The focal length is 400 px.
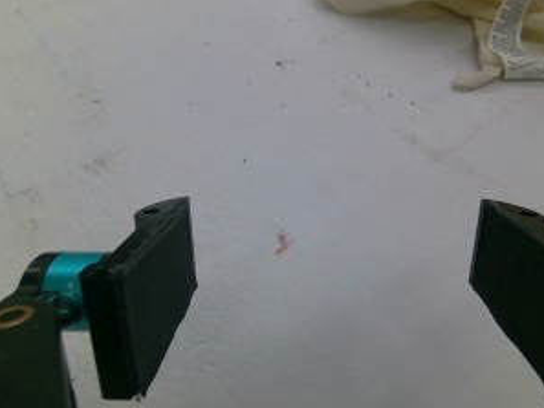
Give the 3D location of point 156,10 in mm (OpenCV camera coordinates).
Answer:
(-91, -154, 316)

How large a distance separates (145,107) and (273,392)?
0.579ft

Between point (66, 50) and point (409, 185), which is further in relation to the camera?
point (66, 50)

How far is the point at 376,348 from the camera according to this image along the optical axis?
0.139m

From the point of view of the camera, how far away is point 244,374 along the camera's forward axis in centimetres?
13.6

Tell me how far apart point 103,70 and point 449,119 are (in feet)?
0.718

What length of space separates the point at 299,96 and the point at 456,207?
0.113 m

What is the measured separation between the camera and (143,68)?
26.3cm

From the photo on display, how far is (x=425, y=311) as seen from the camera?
5.78 inches

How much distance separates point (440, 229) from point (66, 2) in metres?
0.337

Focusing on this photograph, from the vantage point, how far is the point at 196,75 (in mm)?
256

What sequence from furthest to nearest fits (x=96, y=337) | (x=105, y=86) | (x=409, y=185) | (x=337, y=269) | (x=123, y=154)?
(x=105, y=86)
(x=123, y=154)
(x=409, y=185)
(x=337, y=269)
(x=96, y=337)

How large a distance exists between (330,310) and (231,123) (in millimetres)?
122

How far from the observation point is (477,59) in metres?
0.259

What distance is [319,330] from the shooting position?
14.5 cm

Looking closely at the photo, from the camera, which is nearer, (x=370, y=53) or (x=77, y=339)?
(x=77, y=339)

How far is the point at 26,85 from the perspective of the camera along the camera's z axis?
0.257m

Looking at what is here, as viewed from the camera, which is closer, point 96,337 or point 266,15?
point 96,337

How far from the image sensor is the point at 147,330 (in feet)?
0.250

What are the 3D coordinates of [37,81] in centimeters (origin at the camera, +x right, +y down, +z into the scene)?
(-14.9, -7.8, 25.9)

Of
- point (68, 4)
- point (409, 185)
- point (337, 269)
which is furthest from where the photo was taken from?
point (68, 4)

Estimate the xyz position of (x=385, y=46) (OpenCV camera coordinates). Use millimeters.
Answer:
(80, -110, 273)

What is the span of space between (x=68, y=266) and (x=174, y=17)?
10.90 inches
